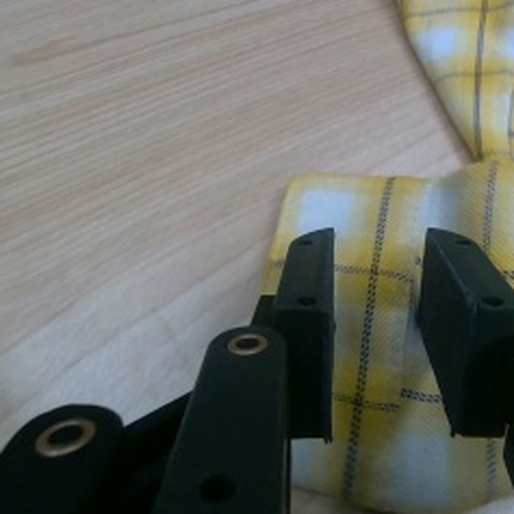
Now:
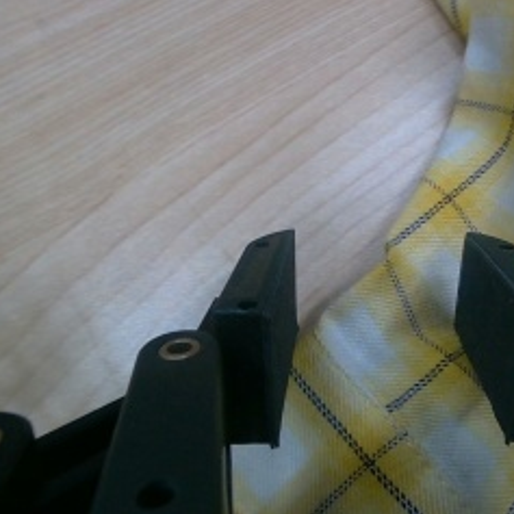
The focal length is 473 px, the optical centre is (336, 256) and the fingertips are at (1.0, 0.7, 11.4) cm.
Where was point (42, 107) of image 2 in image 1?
[13, 191]
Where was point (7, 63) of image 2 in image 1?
out of view
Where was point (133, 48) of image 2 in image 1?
[122, 135]
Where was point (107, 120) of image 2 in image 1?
[83, 213]
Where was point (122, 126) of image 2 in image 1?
[99, 222]
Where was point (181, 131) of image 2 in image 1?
[163, 233]
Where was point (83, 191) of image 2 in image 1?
[44, 295]
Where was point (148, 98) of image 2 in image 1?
[131, 193]
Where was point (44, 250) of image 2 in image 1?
out of view
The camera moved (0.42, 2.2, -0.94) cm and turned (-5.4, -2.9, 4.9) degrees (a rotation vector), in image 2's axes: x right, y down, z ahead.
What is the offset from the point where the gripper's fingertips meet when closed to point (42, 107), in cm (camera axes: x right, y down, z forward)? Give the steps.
Same point in image 1: (13, 191)
Lens distortion: small
With the camera's turn undone = (13, 191) rotated by (5.4, 2.9, -4.9) degrees = (37, 174)
Shift in y = 174 - 107 = 67 px
Pixels from centre = 174 - 256 = -82 px
Depth = (focal length · move down - pixels from centre · move ahead) / shift = (473 · 2.2 - (-82) · (-0.94)) / 67 = (1040.6 - 77.08) / 67 = 963.52 / 67 = 14.4 cm
Right of the camera ≈ -9.1 cm
Down from the camera ≈ -4.6 cm
Offset = (right, down, depth) - fingertips = (-9.1, -4.6, 14.4) - (1.0, 0.7, 11.4) = (-10.1, -5.3, 3.0) cm
Is that point where the fingertips would close? no
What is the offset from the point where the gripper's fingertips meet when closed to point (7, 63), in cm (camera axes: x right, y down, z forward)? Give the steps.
Same point in image 1: out of view, so can't triangulate
Depth by eye ≈ 14.6 cm
Right of the camera ≈ -10.3 cm
Down from the camera ≈ -6.0 cm
Offset = (right, down, depth) - fingertips = (-10.3, -6.0, 14.6) - (1.0, 0.7, 11.4) = (-11.3, -6.7, 3.2) cm
Is that point where the fingertips would close? no
